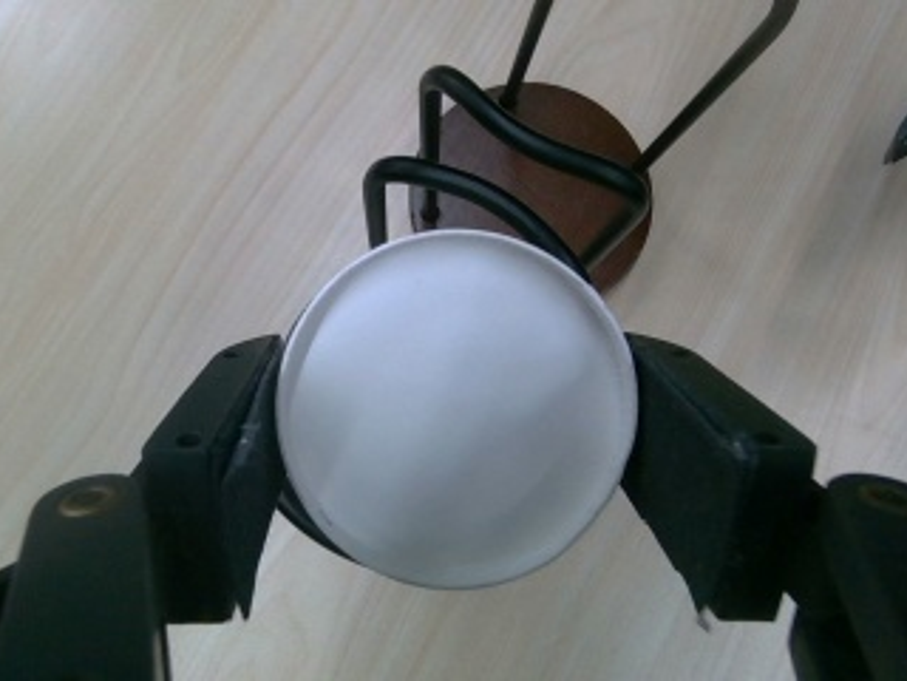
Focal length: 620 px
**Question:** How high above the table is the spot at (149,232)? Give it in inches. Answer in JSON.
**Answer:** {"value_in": 0.0}

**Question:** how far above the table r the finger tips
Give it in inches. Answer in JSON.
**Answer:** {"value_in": 6.1}

